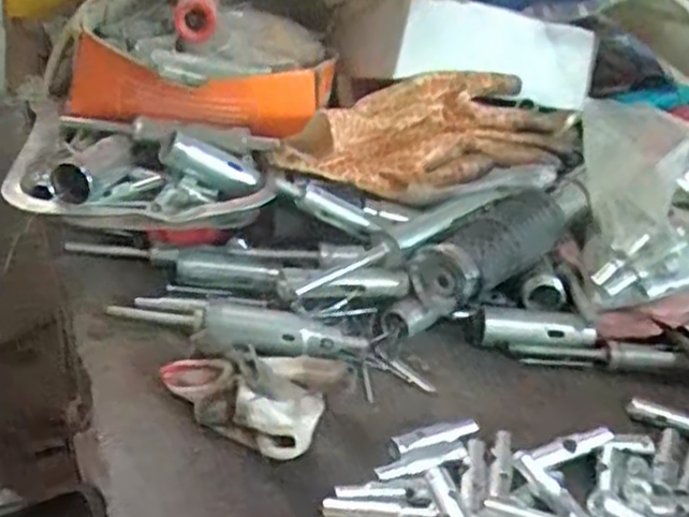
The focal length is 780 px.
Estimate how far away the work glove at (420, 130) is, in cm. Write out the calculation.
Edge pixels: (267, 161), (521, 83)
True span ≈ 18.5 cm
Span in pixels = √((521 − 267)² + (161 − 83)²) = 266 px
Distance from the camera = focal length × true span ÷ span in pixels = 780 × 18.5 ÷ 266 = 54.2 cm
